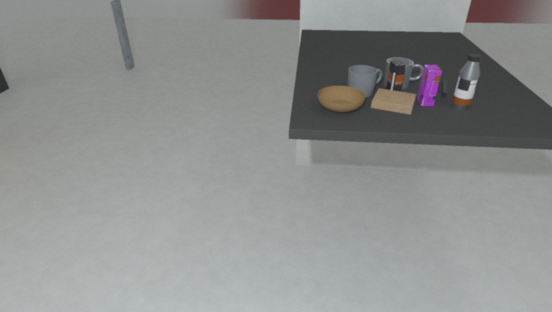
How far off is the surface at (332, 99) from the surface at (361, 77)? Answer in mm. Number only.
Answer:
104
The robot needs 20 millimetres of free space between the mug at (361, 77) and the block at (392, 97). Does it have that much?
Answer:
No
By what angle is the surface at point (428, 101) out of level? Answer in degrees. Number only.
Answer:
90
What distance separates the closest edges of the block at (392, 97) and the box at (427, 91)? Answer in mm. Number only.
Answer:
9
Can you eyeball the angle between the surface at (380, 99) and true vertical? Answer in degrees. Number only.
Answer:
88
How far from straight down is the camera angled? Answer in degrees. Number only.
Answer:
57
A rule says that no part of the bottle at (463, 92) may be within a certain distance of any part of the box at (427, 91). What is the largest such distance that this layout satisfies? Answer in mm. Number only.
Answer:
51
